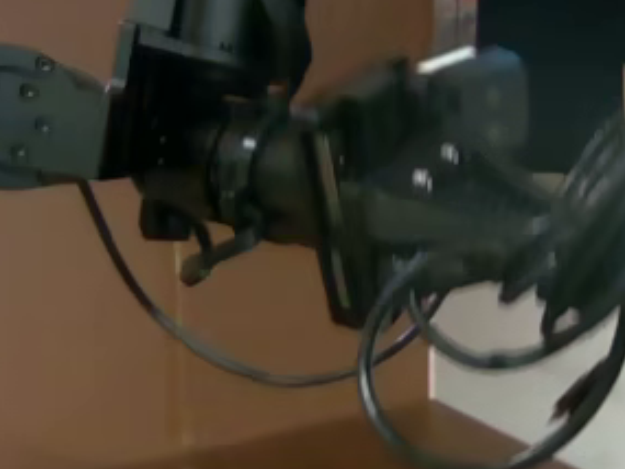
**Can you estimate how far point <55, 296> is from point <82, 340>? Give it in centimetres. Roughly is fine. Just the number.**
7

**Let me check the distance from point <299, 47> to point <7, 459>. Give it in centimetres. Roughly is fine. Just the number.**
81

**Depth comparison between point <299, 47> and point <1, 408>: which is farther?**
point <1, 408>

